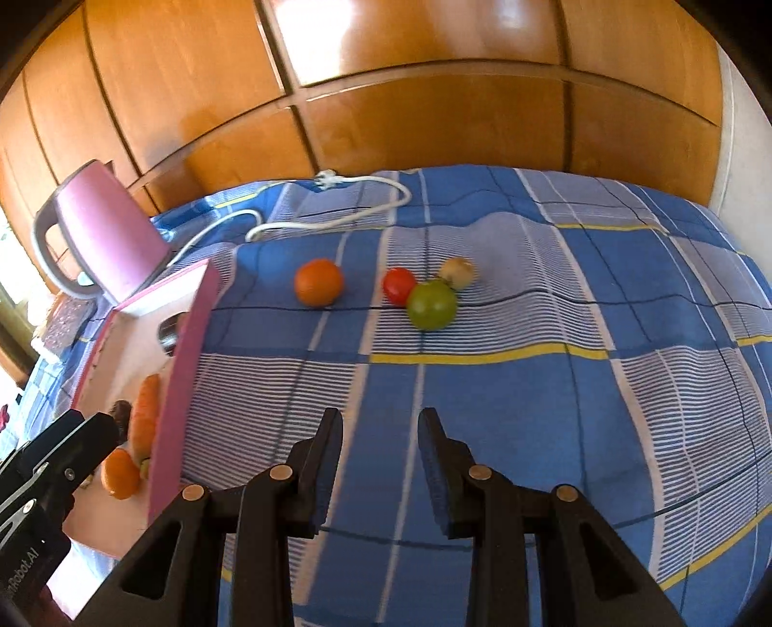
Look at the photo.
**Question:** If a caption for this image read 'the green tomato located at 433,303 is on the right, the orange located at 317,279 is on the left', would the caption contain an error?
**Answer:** no

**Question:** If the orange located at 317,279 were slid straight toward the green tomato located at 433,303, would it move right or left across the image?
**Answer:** right

